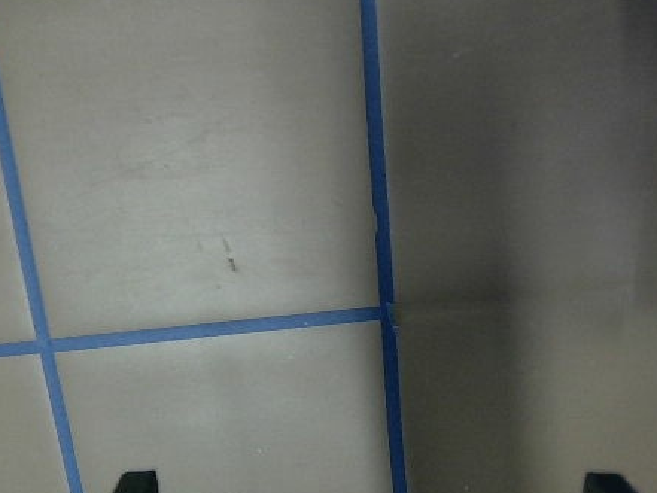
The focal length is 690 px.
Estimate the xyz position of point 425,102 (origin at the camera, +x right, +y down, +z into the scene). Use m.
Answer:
(0.060, -0.090, 0.437)

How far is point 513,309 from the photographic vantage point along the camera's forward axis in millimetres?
468

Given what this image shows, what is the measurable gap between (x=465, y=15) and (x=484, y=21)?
0.012m

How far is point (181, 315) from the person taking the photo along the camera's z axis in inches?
18.37

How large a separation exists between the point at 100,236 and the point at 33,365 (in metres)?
0.108

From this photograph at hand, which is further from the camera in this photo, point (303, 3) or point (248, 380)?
point (248, 380)

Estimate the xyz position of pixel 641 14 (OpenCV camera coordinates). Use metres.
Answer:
(0.188, -0.140, 0.426)

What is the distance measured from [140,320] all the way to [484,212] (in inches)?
9.52

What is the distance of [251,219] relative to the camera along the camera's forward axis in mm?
452

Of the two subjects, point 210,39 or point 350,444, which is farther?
point 350,444

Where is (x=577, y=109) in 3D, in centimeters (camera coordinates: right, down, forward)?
(15.5, -8.5, 43.9)

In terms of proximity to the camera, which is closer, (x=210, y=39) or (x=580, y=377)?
(x=210, y=39)

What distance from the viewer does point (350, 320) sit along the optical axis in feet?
1.537

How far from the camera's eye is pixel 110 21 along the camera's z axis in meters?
0.423

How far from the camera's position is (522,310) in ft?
1.536

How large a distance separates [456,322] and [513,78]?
0.531 feet

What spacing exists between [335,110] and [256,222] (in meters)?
0.088

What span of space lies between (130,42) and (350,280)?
206mm

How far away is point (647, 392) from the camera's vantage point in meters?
0.483

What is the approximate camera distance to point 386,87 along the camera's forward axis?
0.434 meters

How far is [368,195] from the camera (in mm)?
449
